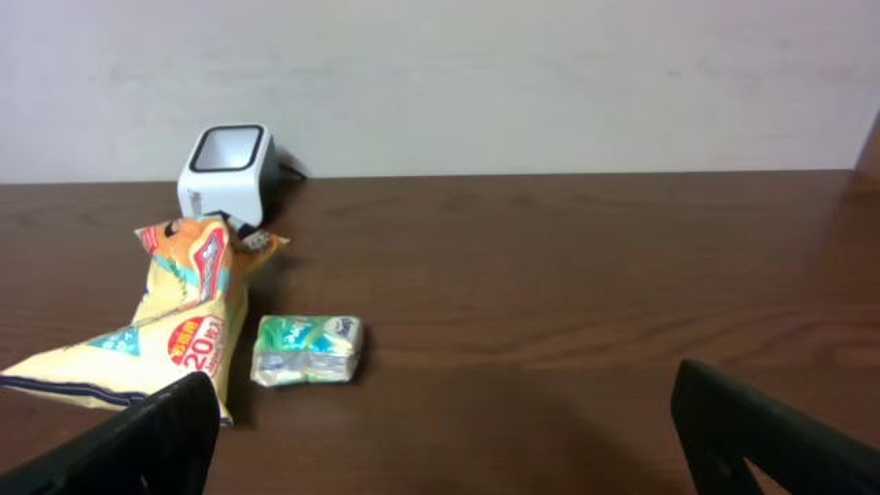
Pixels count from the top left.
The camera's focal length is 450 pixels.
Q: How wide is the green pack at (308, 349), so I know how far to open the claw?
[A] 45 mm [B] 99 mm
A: [A]
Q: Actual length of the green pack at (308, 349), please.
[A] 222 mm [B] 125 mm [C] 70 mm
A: [C]
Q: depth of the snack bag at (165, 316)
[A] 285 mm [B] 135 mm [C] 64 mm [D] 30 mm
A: [A]
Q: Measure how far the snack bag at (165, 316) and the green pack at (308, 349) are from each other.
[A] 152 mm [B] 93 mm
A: [B]
